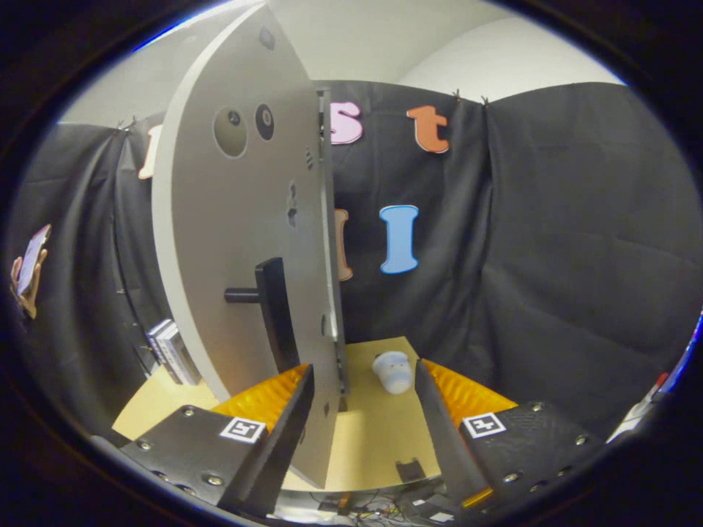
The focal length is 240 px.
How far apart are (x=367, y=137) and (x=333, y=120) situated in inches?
5.92

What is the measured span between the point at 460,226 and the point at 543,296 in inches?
18.06

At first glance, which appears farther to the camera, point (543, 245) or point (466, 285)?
point (466, 285)

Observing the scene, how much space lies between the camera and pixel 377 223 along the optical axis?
896 millimetres

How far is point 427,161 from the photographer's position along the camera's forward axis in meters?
0.819

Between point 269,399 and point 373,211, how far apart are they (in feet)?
2.772

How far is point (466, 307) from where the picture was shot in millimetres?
1060

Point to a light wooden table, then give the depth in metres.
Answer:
(375,432), 0.462 metres

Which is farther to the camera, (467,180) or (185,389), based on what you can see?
(467,180)

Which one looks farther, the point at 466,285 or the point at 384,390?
the point at 466,285

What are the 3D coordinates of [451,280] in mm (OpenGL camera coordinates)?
(436, -84, -983)

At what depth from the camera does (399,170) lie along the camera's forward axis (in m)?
0.828

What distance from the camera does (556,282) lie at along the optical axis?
22.86 inches

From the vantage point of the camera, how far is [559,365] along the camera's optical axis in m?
0.539

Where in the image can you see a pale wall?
(359, 44)

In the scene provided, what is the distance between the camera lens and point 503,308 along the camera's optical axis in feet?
2.767

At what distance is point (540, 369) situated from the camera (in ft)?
2.055

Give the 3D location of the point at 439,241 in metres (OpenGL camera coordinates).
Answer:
(0.357, 0.103, -0.926)

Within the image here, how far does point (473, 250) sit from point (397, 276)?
0.359 m
